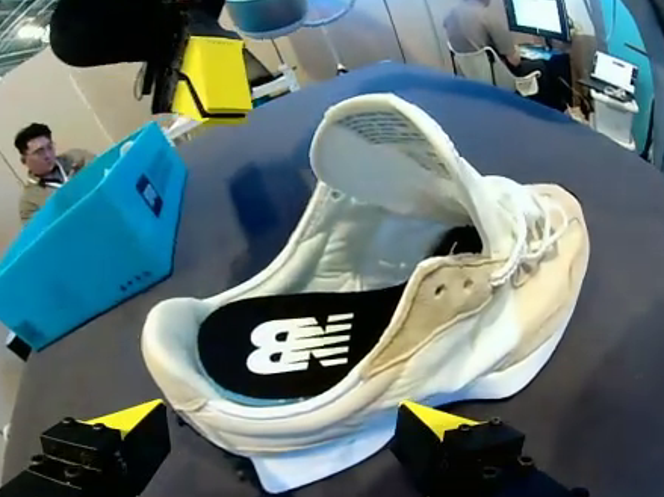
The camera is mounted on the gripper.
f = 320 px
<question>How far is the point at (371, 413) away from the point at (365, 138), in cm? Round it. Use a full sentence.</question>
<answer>As the crow flies, the point at (371, 413) to the point at (365, 138) is 10 centimetres.</answer>
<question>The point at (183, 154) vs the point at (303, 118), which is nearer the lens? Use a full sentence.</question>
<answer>Of the two, the point at (183, 154) and the point at (303, 118), the one nearest the camera is the point at (303, 118).</answer>
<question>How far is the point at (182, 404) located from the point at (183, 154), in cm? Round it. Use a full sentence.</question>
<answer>As the crow flies, the point at (182, 404) to the point at (183, 154) is 79 centimetres.</answer>
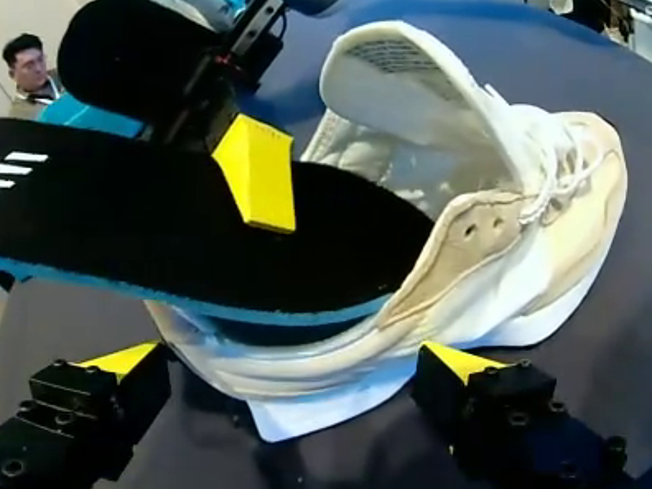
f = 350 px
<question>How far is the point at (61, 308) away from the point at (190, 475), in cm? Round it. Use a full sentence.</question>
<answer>As the crow flies, the point at (61, 308) to the point at (190, 475) is 26 centimetres.</answer>
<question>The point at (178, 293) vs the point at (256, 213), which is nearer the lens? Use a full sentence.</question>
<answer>Of the two, the point at (178, 293) and the point at (256, 213), the one nearest the camera is the point at (178, 293).</answer>
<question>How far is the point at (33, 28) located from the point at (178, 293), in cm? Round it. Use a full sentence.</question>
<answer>As the crow flies, the point at (33, 28) to the point at (178, 293) is 269 centimetres.</answer>
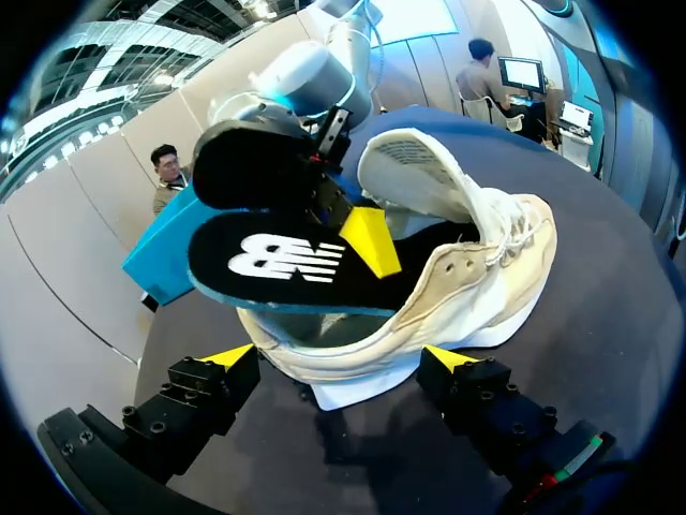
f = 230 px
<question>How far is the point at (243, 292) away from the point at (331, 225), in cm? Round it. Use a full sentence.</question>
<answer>As the crow flies, the point at (243, 292) to the point at (331, 225) is 7 centimetres.</answer>
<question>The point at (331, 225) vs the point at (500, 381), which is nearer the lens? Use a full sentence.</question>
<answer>Of the two, the point at (331, 225) and the point at (500, 381), the one nearest the camera is the point at (500, 381).</answer>
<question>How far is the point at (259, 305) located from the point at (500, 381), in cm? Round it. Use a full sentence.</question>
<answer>As the crow flies, the point at (259, 305) to the point at (500, 381) is 9 centimetres.</answer>
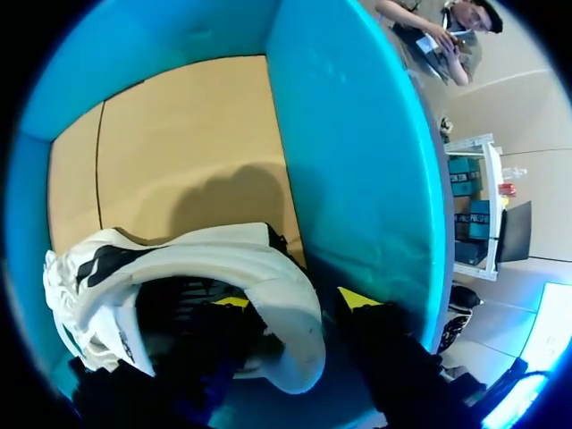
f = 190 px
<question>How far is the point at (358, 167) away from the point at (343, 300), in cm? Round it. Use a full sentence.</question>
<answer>As the crow flies, the point at (358, 167) to the point at (343, 300) is 7 centimetres.</answer>
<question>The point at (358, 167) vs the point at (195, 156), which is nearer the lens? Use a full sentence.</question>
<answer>Of the two, the point at (358, 167) and the point at (195, 156), the one nearest the camera is the point at (358, 167).</answer>
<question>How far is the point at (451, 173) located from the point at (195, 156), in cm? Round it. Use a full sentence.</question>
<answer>As the crow flies, the point at (451, 173) to the point at (195, 156) is 128 centimetres.</answer>
